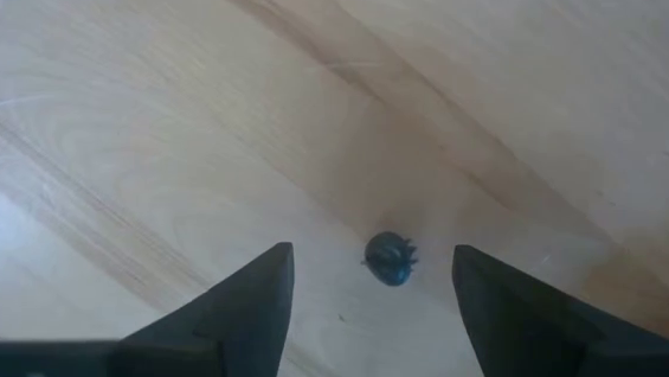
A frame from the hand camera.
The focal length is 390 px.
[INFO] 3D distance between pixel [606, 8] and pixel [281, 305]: 0.10 meters
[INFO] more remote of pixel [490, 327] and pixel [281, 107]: pixel [281, 107]
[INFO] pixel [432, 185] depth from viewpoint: 0.11 meters
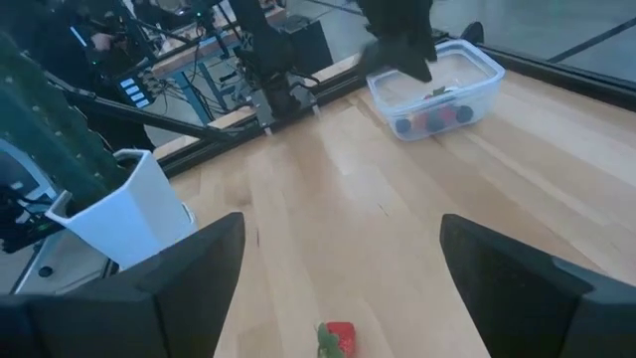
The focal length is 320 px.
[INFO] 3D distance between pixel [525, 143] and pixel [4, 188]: 2.31 meters
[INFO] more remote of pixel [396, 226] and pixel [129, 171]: pixel [129, 171]
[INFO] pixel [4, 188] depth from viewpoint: 1.68 meters
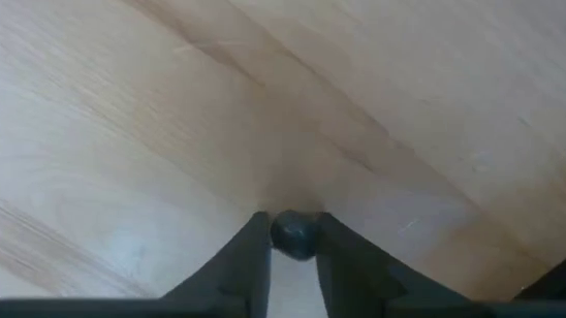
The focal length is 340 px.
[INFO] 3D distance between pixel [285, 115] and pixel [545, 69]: 0.07 meters
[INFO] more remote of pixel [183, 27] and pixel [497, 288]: pixel [497, 288]
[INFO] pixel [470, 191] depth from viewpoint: 0.10 meters
